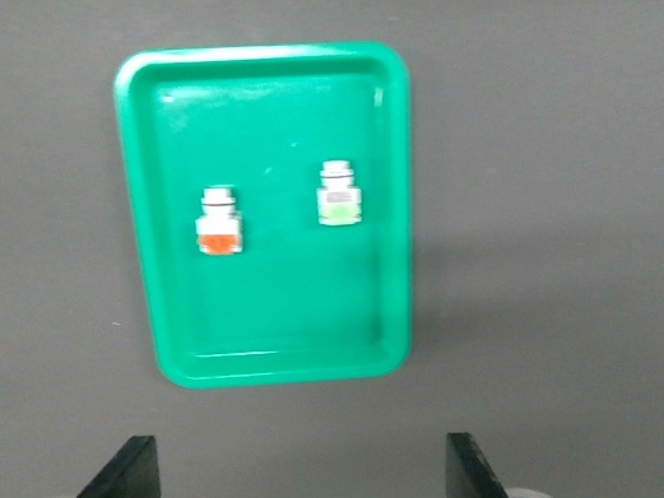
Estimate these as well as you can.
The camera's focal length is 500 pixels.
Would you advise leaving a smaller empty area for the tray @ (269,358) than for the white bottle @ (340,201) on a desk? Answer: No
If a robot planned a grasp for the white bottle @ (340,201) assuming it was the size of the tray @ (269,358), would it overestimate or underestimate the object's width? Answer: Overestimate
